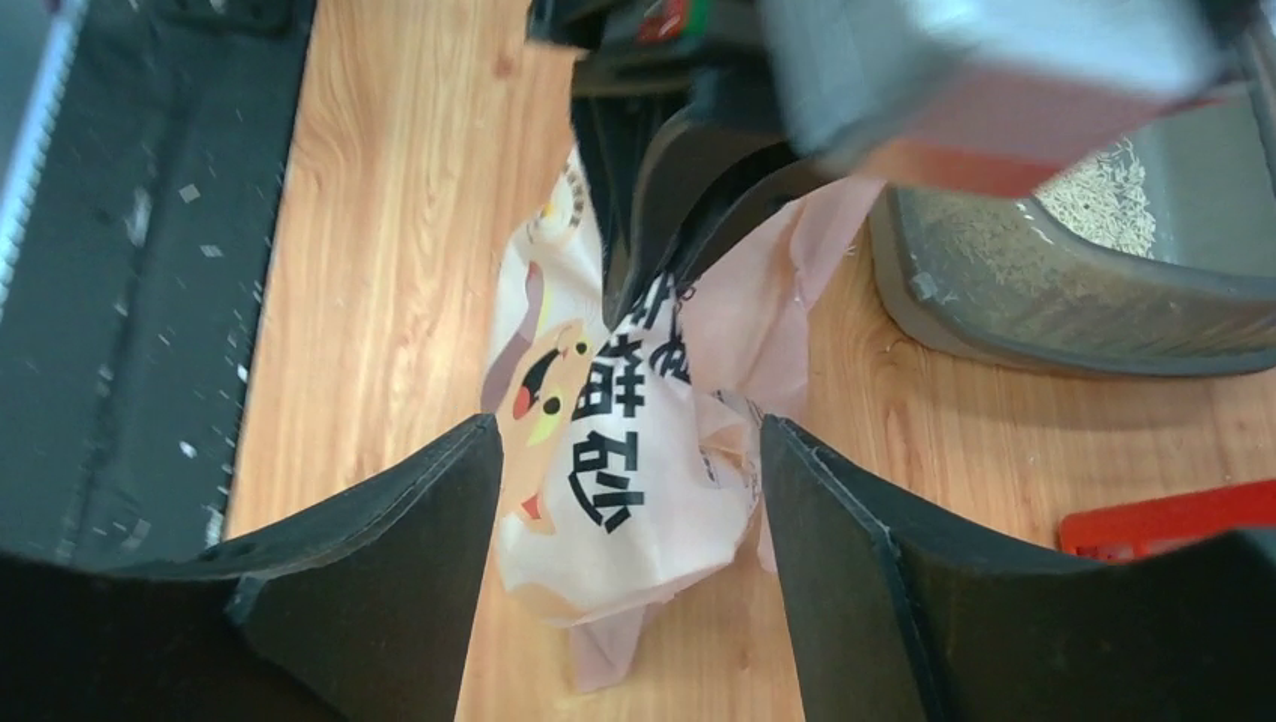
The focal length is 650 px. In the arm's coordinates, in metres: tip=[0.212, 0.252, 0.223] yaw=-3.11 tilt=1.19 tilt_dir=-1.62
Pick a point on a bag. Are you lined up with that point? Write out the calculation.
Bag: pixel (626, 406)
Where the gripper would land if lowered vertically: (588, 456)
Offset right in the picture: about 0.010 m
Offset up in the picture: about 0.014 m
Picture right, in the arm's axes = (cos(yaw), sin(yaw)) = (cos(-3.11), sin(-3.11)) = (-1.000, -0.032)
Picture up, in the arm's axes = (-sin(yaw), cos(yaw)) = (0.032, -1.000)
Move = offset right * picture right + offset up * picture up = 0.010 * (-1.000, -0.032) + 0.014 * (0.032, -1.000) = (-0.010, -0.014) m
Goal = tip + move = (0.212, 0.252) + (-0.010, -0.014) = (0.202, 0.238) m
Length of the move = sqrt((-0.010)^2 + (-0.014)^2) = 0.017 m
Lined up (within 0.02 m)? 0.017 < 0.02, so yes
